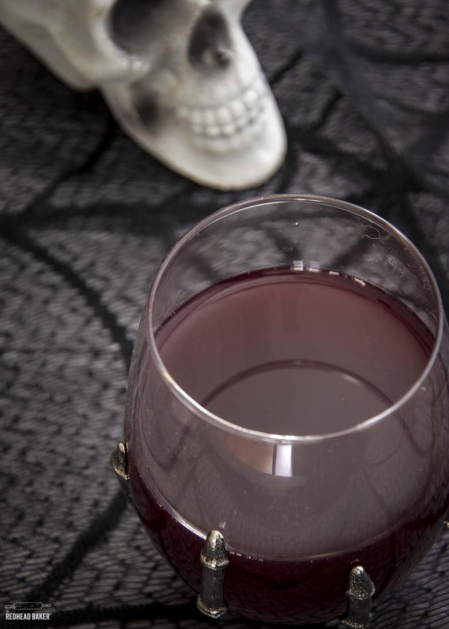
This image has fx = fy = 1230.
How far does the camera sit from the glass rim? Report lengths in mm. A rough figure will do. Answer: 270 millimeters, roughly.
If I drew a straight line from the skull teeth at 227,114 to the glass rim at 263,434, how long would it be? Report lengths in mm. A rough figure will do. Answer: Close to 187 millimeters.
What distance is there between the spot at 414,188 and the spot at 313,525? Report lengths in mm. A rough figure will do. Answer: ~172 millimeters
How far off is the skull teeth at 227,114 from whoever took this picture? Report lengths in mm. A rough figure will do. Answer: Its depth is about 431 millimeters.
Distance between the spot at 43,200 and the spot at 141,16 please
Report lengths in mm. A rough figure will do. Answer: About 73 millimeters apart.
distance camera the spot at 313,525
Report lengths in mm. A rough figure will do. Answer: 284 millimeters from the camera.
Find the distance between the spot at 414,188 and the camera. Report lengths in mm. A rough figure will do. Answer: Its depth is about 423 millimeters.
